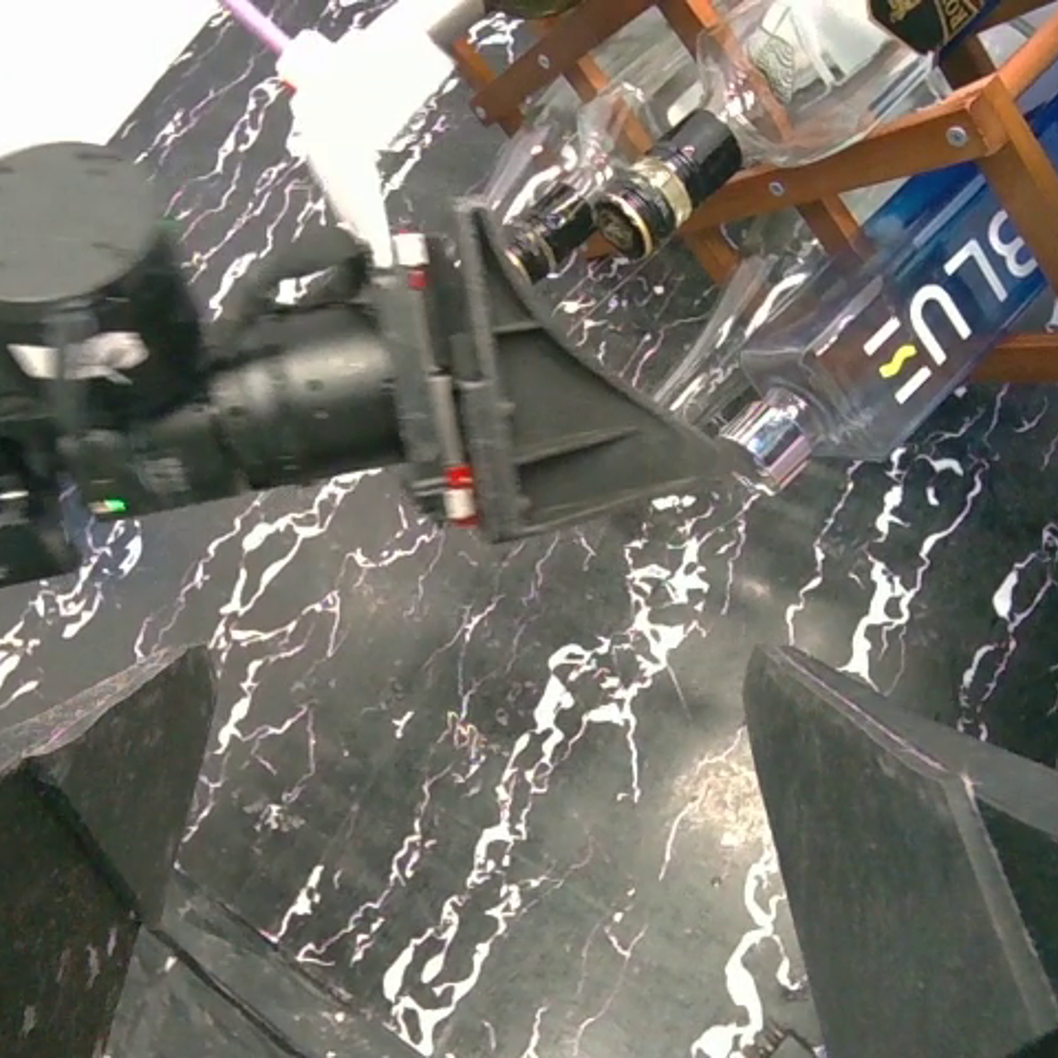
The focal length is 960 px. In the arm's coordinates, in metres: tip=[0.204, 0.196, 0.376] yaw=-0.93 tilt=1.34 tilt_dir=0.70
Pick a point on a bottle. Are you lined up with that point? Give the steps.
Bottle: pixel (807, 76)
Going straight down, the gripper lands at: (667, 899)
Error right in the picture ≈ 0.097 m
Error up in the picture ≈ 0.267 m
Picture right, in the arm's axes = (cos(yaw), sin(yaw)) = (cos(-0.93), sin(-0.93)) = (0.598, -0.802)
Picture up, in the arm's axes = (-sin(yaw), cos(yaw)) = (0.802, 0.598)
Move = error right × picture right + error up × picture up = 0.097 × (0.598, -0.802) + 0.267 × (0.802, 0.598) = (0.272, 0.082) m
Target = tip + move = (0.204, 0.196) + (0.272, 0.082) = (0.476, 0.278) m
Length of the move = √(0.272² + 0.082²) = 0.284 m
Lined up (within 0.02 m)? 0.284 ≥ 0.02, so no
